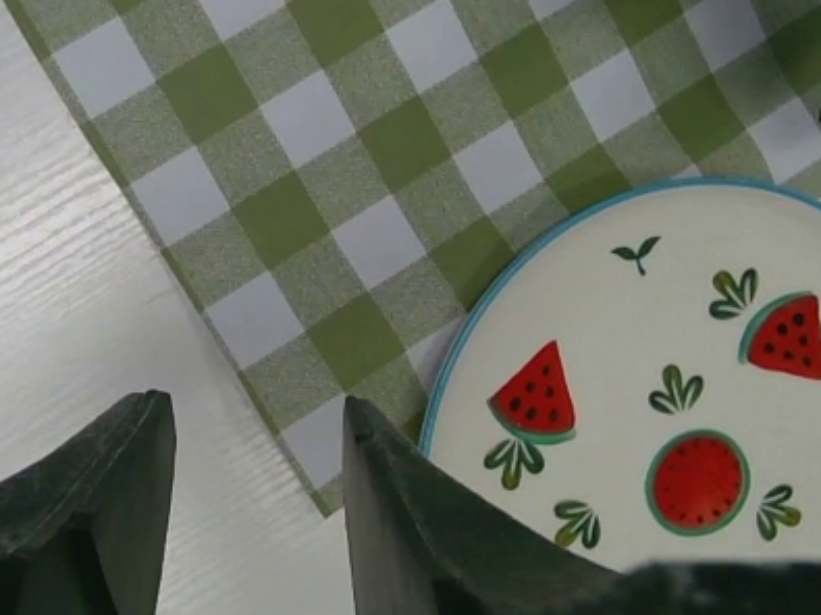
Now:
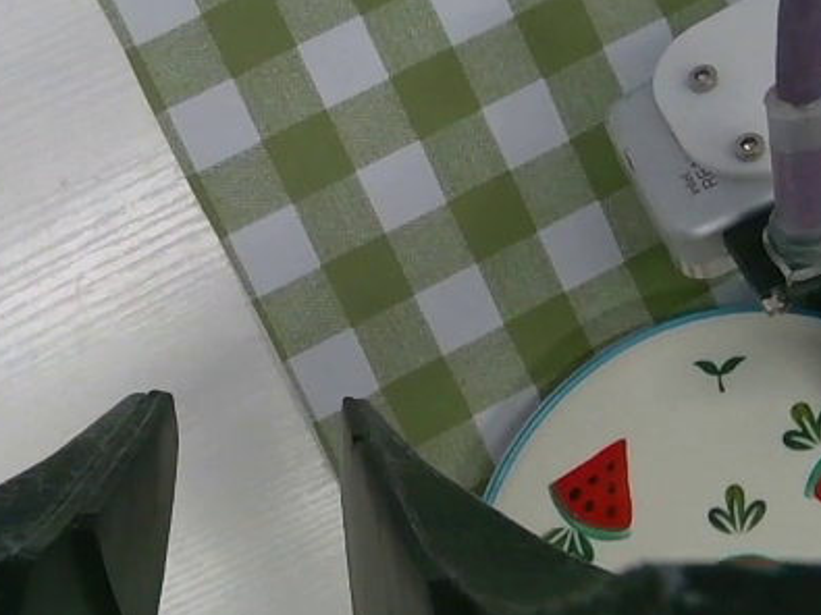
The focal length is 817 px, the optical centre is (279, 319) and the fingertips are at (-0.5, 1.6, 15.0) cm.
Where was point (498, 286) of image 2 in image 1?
[416, 216]
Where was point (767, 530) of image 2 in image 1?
[708, 404]
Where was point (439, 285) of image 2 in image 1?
[356, 219]
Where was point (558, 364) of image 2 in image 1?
[483, 280]
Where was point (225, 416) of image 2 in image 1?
[144, 375]
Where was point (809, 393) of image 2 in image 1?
[728, 260]
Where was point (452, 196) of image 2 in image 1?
[361, 125]
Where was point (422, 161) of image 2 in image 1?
[328, 90]
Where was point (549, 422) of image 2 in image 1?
[477, 336]
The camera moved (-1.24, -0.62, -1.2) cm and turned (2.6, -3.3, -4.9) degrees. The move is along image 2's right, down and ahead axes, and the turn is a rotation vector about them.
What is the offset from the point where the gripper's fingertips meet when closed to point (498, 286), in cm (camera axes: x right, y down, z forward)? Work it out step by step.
In image 1: (416, 216)
Lens distortion: small
Corrected for the turn = (416, 216) rotated by (-2.6, 3.3, 4.9) degrees = (471, 267)
Shift in x = 471 - 498 = -27 px
Pixels from centre = 471 - 279 = 192 px
Depth = (focal length * move right - pixels from centre * move ahead) / shift = (817 * (-1.24) - 192 * (-1.2)) / (-27) = (-1013.08 - (-230.4)) / (-27) = -782.68 / (-27) = 29.0 cm
Right of the camera = (x - centre x) * depth / focal length = (498 - 279) * 29.0 / 817 = 7.8 cm
Down from the camera = (y - centre y) * depth / focal length = (286 - 319) * 29.0 / 817 = -1.2 cm
Offset = (right, down, depth) - fingertips = (7.8, -1.2, 29.0) - (-0.5, 1.6, 15.0) = (8.3, -2.8, 14.0) cm
Between the fingers? no
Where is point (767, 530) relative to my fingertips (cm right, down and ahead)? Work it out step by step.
In image 1: (708, 404)
Lens distortion: too large to triangulate
Depth by eye ≈ 29.9 cm
Right of the camera ≈ 18.1 cm
Down from the camera ≈ 7.8 cm
Offset = (right, down, depth) - fingertips = (18.1, 7.8, 29.9) - (-0.5, 1.6, 15.0) = (18.6, 6.2, 14.9) cm
Between the fingers? no
